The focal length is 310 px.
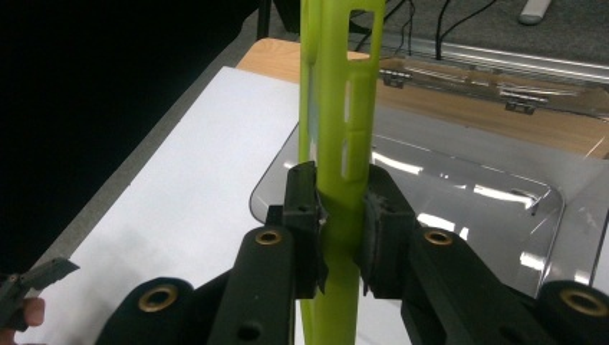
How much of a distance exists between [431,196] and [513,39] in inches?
44.95

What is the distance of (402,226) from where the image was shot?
75 mm

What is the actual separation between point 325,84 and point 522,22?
1.426m

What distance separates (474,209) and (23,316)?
440 mm

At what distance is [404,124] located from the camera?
369mm

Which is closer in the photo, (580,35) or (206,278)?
(206,278)

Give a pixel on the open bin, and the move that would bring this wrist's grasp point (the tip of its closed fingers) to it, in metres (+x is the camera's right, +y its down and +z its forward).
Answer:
[458,194], offset (0.147, 0.016, 0.200)

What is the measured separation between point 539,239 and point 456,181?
0.085 metres

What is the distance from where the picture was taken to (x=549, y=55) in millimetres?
1052

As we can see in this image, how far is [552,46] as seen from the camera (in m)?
1.064

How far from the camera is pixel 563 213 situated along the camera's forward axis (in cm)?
27.5

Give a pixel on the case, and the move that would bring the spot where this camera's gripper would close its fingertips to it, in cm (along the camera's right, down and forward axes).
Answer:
(343, 135), offset (0.2, -1.6, -3.0)

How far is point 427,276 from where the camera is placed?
0.063 m

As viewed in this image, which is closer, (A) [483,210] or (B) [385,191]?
(B) [385,191]

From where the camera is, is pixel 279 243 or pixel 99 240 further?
pixel 99 240

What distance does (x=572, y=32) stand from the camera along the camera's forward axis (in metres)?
1.066

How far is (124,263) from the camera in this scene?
40.6 cm

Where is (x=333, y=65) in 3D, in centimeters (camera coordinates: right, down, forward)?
(0.7, -2.6, 7.6)

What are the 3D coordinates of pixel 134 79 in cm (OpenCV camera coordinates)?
(-55.2, -30.0, 101.1)
